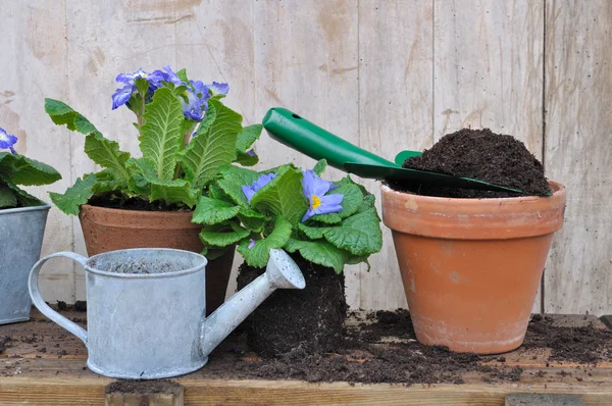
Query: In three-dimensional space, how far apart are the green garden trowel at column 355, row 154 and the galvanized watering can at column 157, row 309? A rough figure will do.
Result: roughly 24 centimetres
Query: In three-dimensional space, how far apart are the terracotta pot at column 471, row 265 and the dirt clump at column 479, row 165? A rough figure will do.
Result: roughly 8 centimetres
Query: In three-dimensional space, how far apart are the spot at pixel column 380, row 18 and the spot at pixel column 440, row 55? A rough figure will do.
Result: roughly 7 centimetres
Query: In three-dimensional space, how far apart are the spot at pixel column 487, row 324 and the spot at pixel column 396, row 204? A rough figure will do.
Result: roughly 13 centimetres
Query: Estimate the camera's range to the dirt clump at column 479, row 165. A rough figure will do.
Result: roughly 106 centimetres
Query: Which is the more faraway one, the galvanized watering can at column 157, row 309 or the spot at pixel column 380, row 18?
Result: the spot at pixel column 380, row 18
